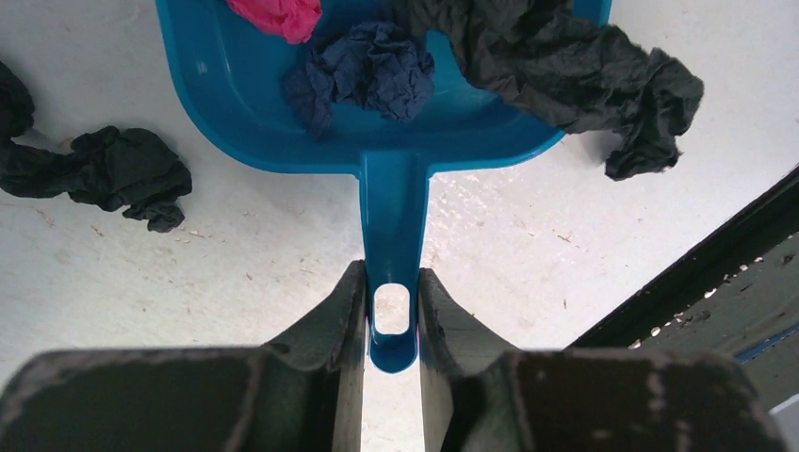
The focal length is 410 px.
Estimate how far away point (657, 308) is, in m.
0.217
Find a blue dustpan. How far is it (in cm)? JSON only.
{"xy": [470, 134], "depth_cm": 12.9}
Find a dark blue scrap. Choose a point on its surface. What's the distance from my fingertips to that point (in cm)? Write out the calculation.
Where the fingertips would meet: at (397, 276), depth ≈ 14.9 cm
Dark blue scrap: at (367, 70), depth ≈ 11.8 cm
Forward = object depth - fingertip depth = 11.8 - 14.9 = -3.1 cm
Right of the fingertips ≈ -0.8 cm
Down from the fingertips ≈ -6.4 cm
Total distance = √(forward² + right² + down²) = √((-3.1)² + (-0.8)² + (-6.4)²) = 7.2 cm
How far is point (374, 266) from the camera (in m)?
0.129
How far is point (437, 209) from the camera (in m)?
0.175
